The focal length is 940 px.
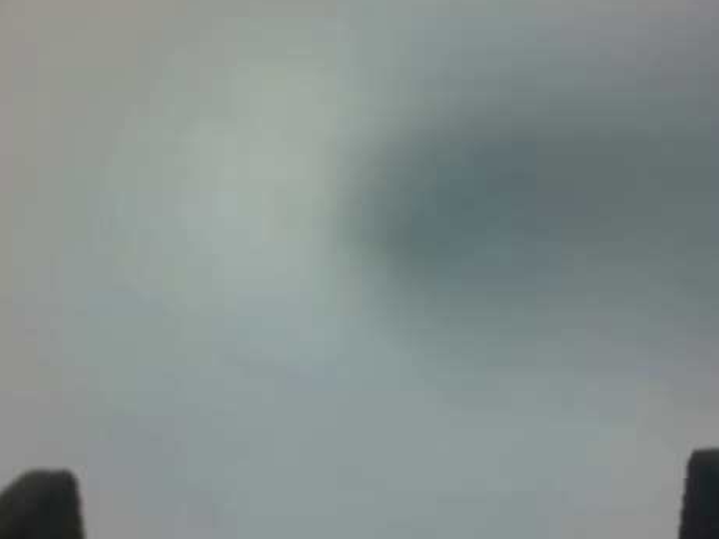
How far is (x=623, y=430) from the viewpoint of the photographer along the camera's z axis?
7.21 inches

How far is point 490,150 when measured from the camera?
0.574ft

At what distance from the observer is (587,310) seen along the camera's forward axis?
17.9cm

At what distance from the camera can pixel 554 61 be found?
0.555 ft

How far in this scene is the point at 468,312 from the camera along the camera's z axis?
183 mm

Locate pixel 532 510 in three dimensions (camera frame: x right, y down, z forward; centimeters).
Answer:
(3.5, 4.8, 19.1)

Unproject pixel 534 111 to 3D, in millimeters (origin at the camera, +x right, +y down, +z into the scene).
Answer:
(32, -29, 172)

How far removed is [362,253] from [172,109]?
0.154 feet

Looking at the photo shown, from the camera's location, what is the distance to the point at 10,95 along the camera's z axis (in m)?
0.190

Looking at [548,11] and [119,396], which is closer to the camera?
[548,11]

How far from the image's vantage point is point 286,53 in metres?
0.178

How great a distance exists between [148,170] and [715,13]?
0.108m

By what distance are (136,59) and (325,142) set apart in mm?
41

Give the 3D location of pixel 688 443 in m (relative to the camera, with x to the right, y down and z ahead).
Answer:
(0.062, 0.033, 0.181)

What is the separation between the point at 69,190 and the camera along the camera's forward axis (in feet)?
0.632

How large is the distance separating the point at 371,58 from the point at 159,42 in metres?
0.042

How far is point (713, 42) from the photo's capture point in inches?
6.45

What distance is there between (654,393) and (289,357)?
71 millimetres

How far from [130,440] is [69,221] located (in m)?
0.049
